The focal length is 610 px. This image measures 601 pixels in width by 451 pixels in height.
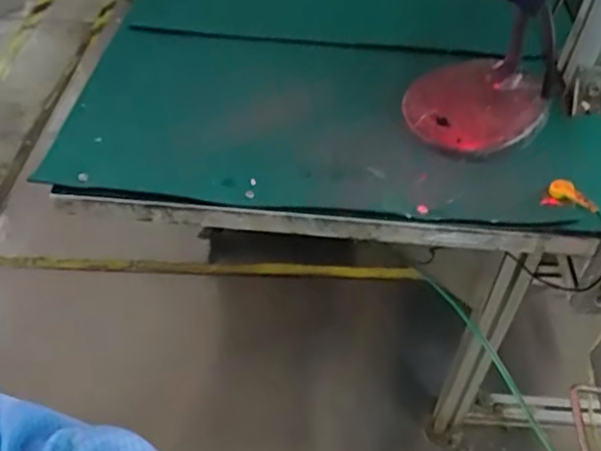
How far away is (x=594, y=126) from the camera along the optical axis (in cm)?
50.6

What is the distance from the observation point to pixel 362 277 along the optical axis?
1.34 meters

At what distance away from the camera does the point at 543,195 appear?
1.484 feet

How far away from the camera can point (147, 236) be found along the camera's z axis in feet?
4.45

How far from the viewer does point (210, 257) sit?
4.510 feet

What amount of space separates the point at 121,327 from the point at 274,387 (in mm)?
373

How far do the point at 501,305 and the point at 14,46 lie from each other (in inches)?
67.62

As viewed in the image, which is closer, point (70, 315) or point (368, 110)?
point (368, 110)

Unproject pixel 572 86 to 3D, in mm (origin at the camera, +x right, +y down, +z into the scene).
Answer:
(237, -120, 525)

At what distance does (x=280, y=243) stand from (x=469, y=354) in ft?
1.83

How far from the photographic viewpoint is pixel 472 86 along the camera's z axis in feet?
1.72

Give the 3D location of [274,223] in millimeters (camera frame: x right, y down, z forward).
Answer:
(-19, -2, 445)

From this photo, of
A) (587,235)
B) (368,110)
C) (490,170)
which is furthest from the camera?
(368,110)

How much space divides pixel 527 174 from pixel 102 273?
1105 millimetres

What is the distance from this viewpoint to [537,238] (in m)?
0.43

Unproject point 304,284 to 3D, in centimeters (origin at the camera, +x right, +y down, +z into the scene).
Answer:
(0.9, 13.1, 134.2)

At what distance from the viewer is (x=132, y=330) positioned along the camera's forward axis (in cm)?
138.5

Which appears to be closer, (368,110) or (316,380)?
(368,110)

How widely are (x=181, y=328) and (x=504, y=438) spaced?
720 millimetres

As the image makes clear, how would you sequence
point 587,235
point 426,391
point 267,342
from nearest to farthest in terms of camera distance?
point 587,235 < point 426,391 < point 267,342

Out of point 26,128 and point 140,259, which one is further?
point 26,128

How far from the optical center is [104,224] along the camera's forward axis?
135.3 cm

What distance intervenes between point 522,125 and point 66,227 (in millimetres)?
1121
